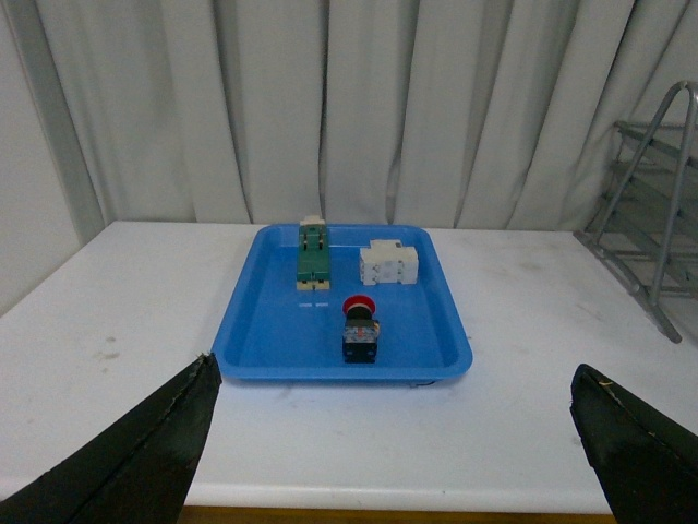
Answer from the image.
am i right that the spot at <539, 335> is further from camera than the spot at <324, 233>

No

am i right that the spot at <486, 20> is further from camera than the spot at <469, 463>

Yes

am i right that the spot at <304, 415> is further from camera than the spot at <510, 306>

No

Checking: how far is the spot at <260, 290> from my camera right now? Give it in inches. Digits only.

23.0

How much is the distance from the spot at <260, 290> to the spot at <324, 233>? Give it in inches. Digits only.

5.2

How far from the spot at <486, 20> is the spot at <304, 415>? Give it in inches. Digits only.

21.5

